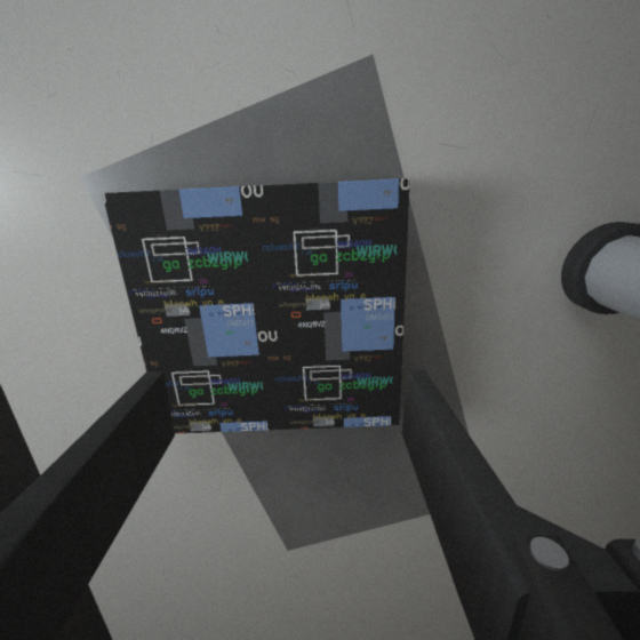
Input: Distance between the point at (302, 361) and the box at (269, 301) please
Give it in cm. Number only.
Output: 6.6
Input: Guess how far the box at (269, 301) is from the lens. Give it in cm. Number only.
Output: 31.1
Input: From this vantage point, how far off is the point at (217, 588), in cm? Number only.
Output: 53.1
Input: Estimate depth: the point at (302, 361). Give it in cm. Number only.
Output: 33.2
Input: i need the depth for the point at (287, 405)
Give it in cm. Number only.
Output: 35.0
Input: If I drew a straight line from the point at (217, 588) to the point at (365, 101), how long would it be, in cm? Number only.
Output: 66.4
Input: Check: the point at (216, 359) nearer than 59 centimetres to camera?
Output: Yes
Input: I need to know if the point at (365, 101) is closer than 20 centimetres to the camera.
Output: No
